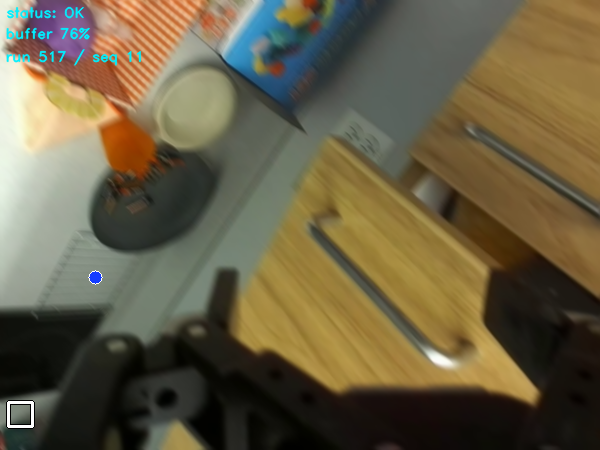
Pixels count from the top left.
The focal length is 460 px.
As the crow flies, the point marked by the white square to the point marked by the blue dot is 48.2 cm.
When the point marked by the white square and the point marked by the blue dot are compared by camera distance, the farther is the point marked by the white square.
